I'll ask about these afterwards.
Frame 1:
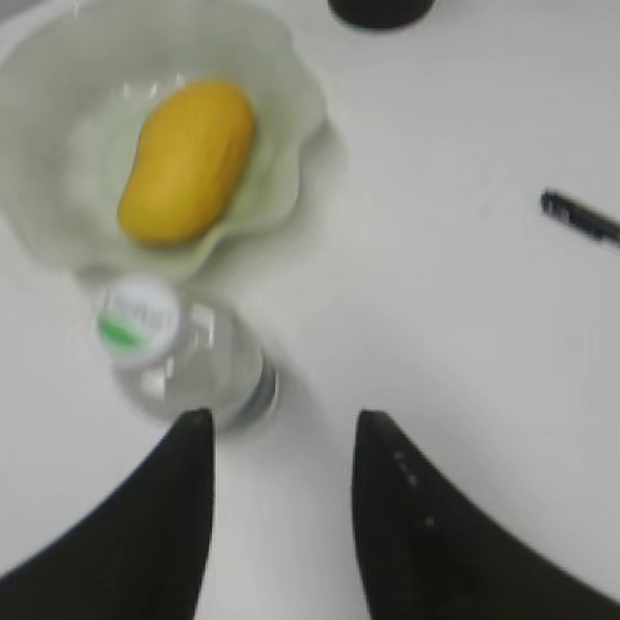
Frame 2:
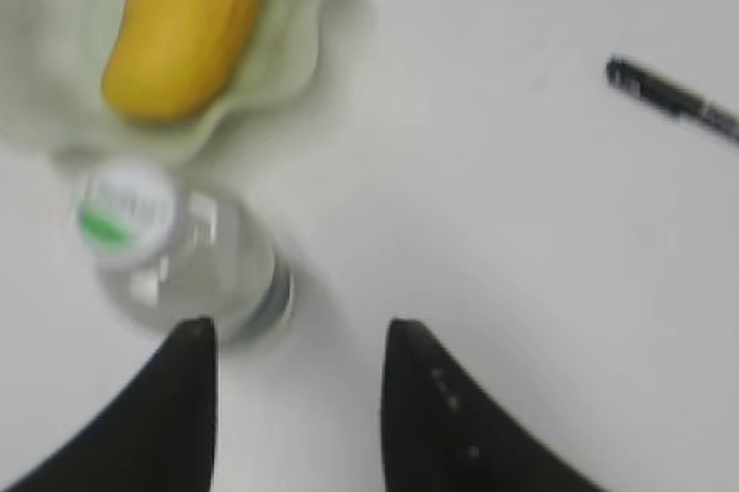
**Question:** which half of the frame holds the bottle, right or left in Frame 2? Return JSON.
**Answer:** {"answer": "left"}

